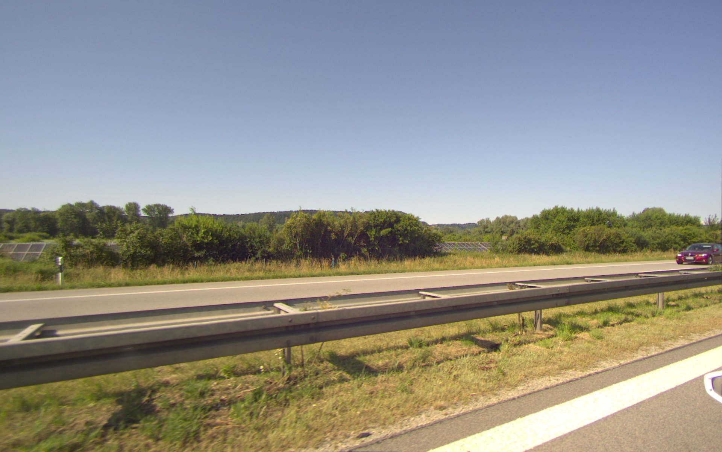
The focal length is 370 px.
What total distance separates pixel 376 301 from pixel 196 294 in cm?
659

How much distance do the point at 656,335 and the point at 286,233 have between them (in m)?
23.6

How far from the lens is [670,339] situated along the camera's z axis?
522cm

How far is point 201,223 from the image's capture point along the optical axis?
79.1ft

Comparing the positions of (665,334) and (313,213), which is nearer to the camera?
(665,334)

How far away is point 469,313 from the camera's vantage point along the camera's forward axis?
4541 mm

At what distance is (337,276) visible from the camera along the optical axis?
14579mm

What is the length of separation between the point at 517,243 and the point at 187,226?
104 ft

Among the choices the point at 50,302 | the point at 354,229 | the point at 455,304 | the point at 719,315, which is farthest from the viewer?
the point at 354,229

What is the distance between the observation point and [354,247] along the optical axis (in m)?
30.1

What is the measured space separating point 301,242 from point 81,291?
56.5 ft

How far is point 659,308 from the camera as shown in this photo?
6994 mm

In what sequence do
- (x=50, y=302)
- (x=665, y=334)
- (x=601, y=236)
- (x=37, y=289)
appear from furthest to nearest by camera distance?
(x=601, y=236)
(x=37, y=289)
(x=50, y=302)
(x=665, y=334)

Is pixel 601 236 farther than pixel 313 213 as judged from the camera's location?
Yes

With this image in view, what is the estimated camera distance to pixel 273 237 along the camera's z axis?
87.1ft

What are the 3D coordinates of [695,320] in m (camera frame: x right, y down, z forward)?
(5.61, 1.49, 6.26)

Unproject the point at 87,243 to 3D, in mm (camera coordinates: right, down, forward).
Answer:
(-15337, 809, 20577)

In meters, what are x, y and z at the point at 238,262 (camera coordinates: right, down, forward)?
(-7.88, 2.04, 23.34)

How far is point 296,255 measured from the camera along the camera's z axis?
26957 millimetres

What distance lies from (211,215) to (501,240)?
89.7 ft

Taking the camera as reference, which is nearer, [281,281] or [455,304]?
[455,304]

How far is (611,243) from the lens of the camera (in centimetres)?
4665

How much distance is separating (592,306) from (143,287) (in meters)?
11.7
